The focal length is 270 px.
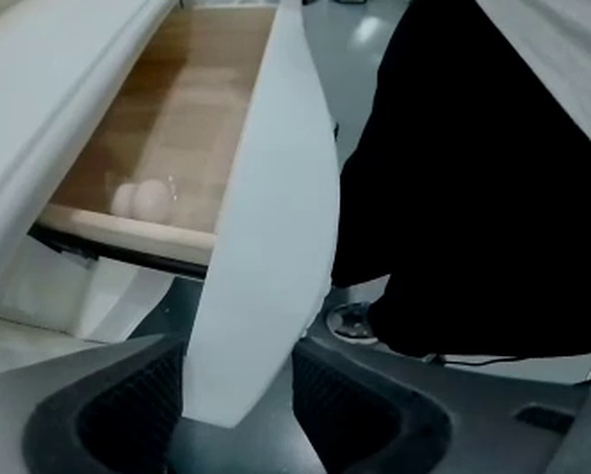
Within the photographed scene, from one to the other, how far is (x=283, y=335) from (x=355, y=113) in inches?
50.96

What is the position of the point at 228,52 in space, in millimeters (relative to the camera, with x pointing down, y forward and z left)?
(-249, 305, 82)

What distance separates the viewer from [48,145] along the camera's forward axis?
0.088m

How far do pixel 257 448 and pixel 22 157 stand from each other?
86.3cm

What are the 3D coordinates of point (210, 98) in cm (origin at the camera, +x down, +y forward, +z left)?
(-16.8, 28.7, 9.8)

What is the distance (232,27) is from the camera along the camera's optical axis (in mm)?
275

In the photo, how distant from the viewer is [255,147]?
0.113m

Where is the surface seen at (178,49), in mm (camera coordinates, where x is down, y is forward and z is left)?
(-264, 297, 154)

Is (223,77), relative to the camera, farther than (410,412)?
Yes

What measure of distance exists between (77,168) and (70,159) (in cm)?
17.8

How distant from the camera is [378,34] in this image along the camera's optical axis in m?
1.503

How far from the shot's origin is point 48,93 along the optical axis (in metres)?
0.092

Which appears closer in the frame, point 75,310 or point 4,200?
point 4,200

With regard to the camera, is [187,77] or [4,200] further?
[187,77]

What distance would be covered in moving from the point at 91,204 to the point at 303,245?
0.229m

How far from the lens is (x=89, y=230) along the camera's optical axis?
0.134 meters

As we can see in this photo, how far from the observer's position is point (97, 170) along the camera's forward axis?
231mm

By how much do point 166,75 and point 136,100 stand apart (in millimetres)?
61

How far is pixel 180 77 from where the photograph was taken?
30.1 cm

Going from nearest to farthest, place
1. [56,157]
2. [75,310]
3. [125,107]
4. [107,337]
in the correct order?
[56,157] < [75,310] < [107,337] < [125,107]

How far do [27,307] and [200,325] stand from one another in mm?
162

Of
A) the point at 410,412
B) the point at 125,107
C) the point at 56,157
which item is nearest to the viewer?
the point at 410,412

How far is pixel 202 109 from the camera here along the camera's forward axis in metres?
0.279
